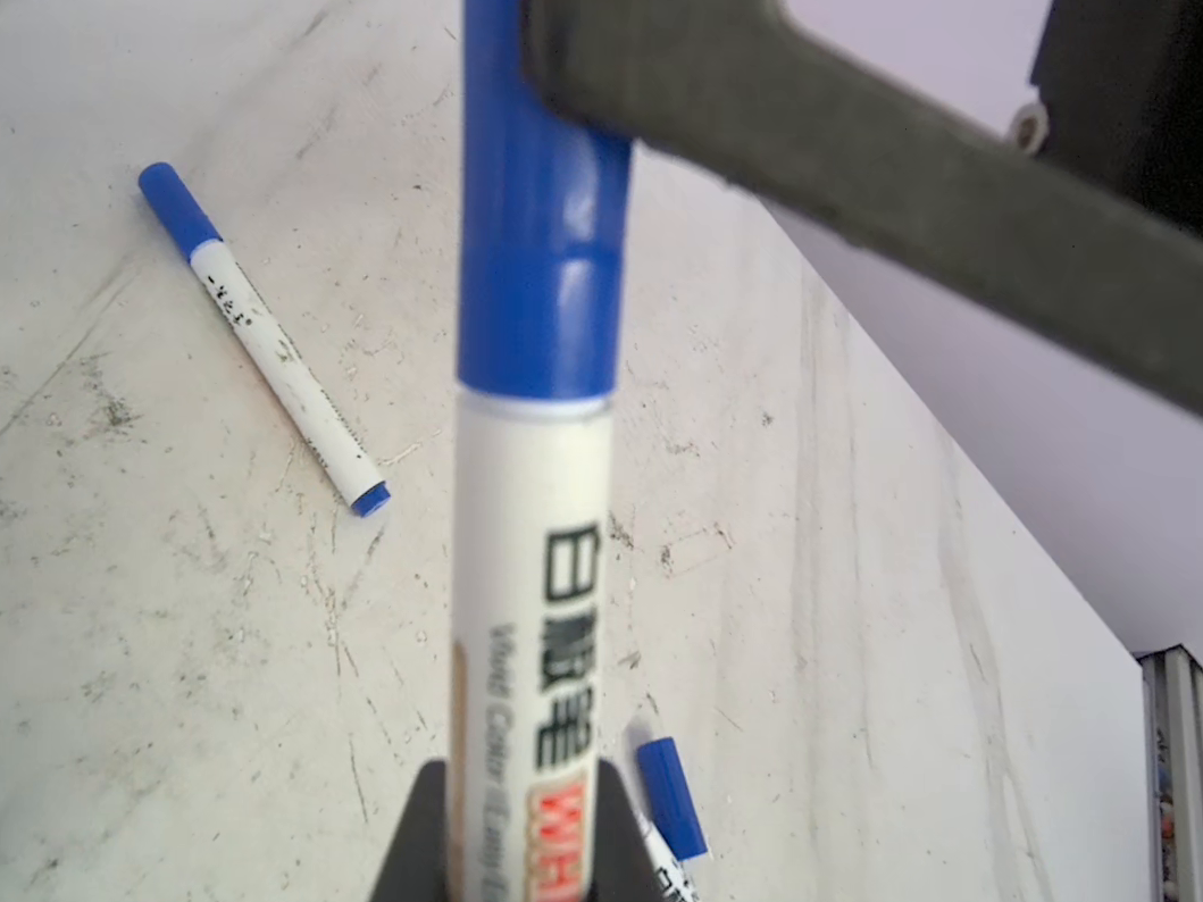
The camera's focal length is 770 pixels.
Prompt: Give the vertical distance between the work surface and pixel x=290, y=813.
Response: 0.000 m

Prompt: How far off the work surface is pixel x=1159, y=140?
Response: 0.218 m

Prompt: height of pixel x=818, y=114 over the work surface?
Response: 0.208 m

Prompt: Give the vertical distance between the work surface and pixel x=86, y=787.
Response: 0.000 m

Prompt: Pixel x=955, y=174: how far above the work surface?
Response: 0.211 m

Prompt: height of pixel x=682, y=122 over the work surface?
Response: 0.202 m

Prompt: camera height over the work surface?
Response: 0.223 m

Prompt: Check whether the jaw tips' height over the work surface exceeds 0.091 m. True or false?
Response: true

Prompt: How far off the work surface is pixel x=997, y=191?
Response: 0.212 m

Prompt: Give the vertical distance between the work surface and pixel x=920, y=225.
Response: 0.207 m

